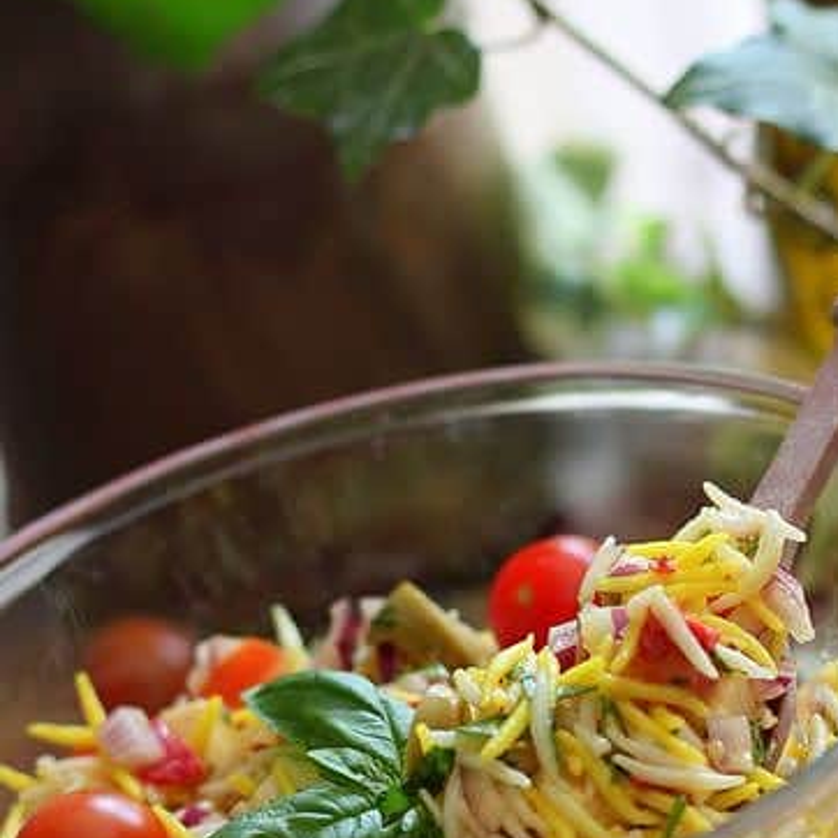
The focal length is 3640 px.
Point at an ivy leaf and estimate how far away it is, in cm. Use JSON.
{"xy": [380, 52], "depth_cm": 83.3}
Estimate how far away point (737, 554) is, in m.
0.660
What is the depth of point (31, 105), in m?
0.902
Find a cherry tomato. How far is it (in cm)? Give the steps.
Location: (538, 586)
Opposite edges: (498, 637), (582, 535)
Apparent size = sqrt((582 - 498)^2 + (637 - 535)^2) = 132 px
Real size: about 2.7 cm
Depth = focal length * real size / apparent size = 3640 * 2.7 / 132 = 74.5 cm
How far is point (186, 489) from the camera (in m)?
0.785
